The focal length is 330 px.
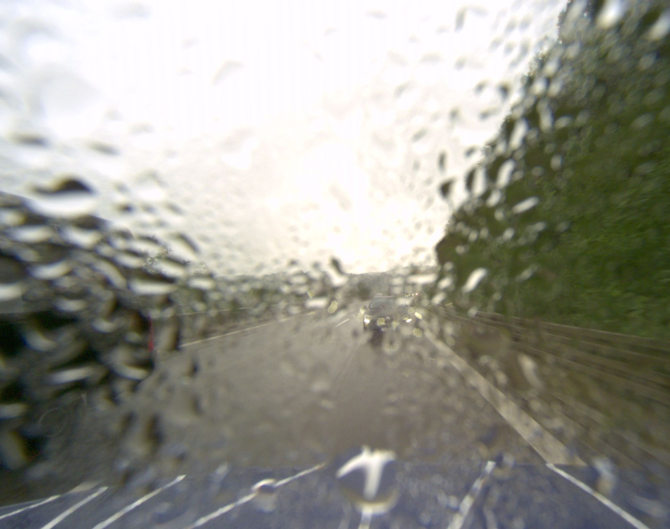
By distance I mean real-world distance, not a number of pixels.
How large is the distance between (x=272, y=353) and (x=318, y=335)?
396cm

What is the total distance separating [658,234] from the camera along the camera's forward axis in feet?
18.6

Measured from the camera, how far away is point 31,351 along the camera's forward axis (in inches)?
137

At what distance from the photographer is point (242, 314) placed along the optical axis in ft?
61.8

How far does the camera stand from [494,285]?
1465 centimetres

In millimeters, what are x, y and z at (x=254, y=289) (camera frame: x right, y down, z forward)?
(-10558, 3656, 47511)

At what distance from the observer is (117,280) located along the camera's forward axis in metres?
4.72

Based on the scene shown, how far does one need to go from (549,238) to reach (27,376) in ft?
46.9

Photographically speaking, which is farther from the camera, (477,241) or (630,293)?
(477,241)

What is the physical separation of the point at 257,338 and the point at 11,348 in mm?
10636

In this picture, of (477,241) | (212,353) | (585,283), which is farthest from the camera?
(477,241)

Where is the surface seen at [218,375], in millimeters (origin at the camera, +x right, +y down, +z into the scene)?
(-2469, 2447, 7483)

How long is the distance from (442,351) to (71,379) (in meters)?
7.70

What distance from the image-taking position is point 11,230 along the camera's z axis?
11.9 ft

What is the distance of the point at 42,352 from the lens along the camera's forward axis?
3.60 m

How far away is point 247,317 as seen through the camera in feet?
63.7

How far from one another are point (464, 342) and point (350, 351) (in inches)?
135

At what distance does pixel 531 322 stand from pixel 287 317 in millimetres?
17921

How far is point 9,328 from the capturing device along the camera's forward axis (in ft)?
11.1

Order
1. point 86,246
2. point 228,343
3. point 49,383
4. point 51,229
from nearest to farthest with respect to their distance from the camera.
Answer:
point 49,383 → point 51,229 → point 86,246 → point 228,343

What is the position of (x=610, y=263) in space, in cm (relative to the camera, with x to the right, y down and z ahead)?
(542, -5, 581)

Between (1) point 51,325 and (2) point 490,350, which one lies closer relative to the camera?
(1) point 51,325

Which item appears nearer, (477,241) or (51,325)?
(51,325)
